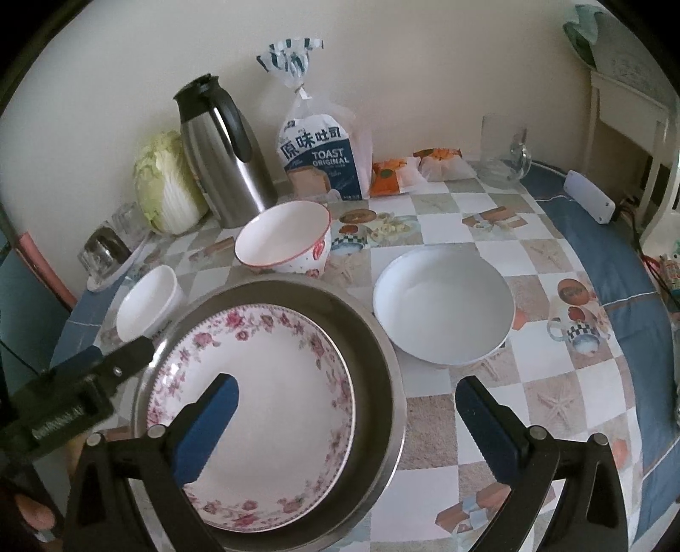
[request] At what distance from the camera does the spot at pixel (386, 252) appear?
[reply] About 30.8 cm.
[request] Estimate the true distance between the spot at pixel (313, 265) and the spot at pixel (558, 250).
[reply] About 31.9 cm.
[request] How far into the scene is the spot at pixel (558, 250), counting from the camera?
[reply] About 25.8 cm.
[request] Work out how far the spot at pixel (313, 265) is from the camera's viewpoint.
[reply] About 26.4 cm.
[request] How far into the scene is the spot at pixel (387, 458), counting from the camera?
[reply] About 12.6 cm.
[request] Is the spot at pixel (422, 459) farther from the camera than the spot at pixel (174, 304)? Answer yes or no.
[reply] No.
[request] what depth is the spot at pixel (272, 299) at
[reply] About 22.8 cm.
